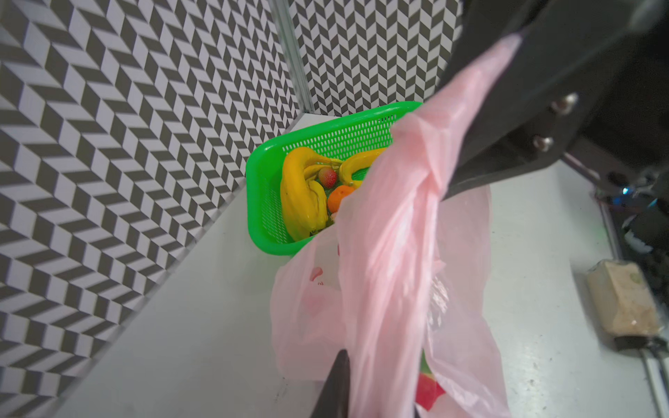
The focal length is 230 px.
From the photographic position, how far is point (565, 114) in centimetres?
7.8

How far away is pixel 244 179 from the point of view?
1.928 feet

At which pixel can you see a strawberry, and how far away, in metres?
(328, 176), 0.473 metres

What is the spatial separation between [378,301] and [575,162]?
0.354 feet

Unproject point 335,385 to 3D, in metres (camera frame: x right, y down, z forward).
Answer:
(-0.008, 0.044, 0.071)

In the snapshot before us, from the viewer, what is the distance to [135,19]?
344 millimetres

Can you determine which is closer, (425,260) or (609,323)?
(425,260)

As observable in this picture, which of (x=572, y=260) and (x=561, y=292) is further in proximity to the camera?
(x=572, y=260)

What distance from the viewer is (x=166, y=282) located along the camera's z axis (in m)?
0.417

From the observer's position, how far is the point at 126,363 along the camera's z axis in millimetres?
347

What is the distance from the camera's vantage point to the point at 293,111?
709 millimetres

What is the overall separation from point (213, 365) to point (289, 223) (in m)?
0.218

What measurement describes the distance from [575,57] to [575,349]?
0.373 meters

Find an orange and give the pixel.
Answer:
[338, 197]

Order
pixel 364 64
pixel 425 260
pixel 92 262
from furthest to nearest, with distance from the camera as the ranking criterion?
1. pixel 364 64
2. pixel 92 262
3. pixel 425 260

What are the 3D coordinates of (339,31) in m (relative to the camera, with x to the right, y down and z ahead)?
(-0.050, -0.450, 0.569)

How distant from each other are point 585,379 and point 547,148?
0.338 m

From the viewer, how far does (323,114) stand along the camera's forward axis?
0.751m

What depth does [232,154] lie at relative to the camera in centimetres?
54.2
